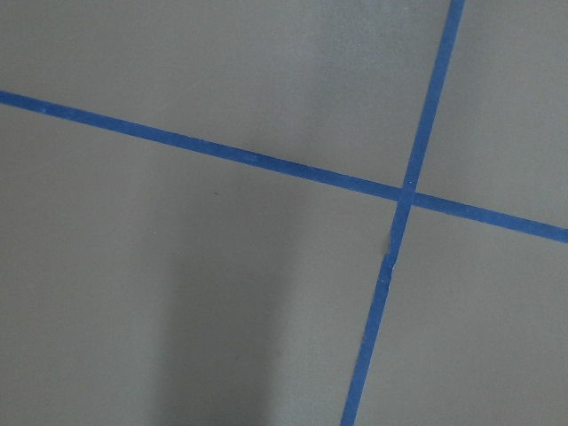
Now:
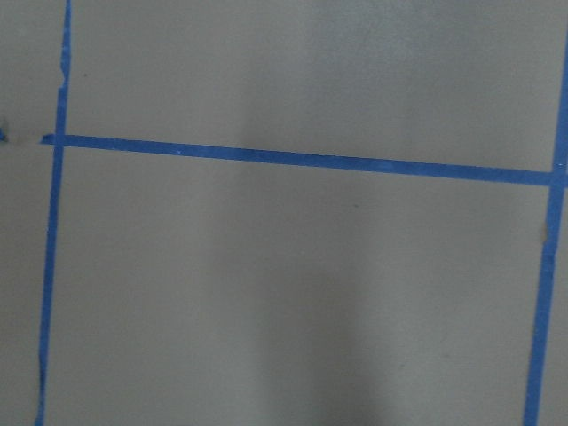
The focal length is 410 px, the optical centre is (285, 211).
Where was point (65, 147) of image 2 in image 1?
out of view
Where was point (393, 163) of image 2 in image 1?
[258, 156]
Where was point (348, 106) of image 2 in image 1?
[223, 93]
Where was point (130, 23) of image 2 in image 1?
out of view
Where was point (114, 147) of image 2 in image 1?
out of view
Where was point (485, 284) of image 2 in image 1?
[325, 287]
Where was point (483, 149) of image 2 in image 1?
[342, 157]
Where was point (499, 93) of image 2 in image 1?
[365, 105]
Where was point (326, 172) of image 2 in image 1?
[192, 155]
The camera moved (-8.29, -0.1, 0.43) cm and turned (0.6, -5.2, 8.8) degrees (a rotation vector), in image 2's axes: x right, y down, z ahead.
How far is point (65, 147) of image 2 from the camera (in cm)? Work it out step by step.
Same point in image 1: out of view, so can't triangulate
Depth by eye: about 36.5 cm
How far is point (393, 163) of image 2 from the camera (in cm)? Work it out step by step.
Same point in image 1: (258, 156)
Lens distortion: small
Without the rotation = (258, 156) rotated by (-0.6, 5.2, -8.8) degrees = (287, 162)
Parallax in x = 287 - 393 = -106 px
Pixels from centre = 287 - 285 = 2 px
Depth = (focal length * move right - pixels from centre * move ahead) / parallax = (410 * (-8.29) - 2 * 0.43) / (-106) = (-3398.9 - 0.86) / (-106) = -3399.76 / (-106) = 32.1 cm
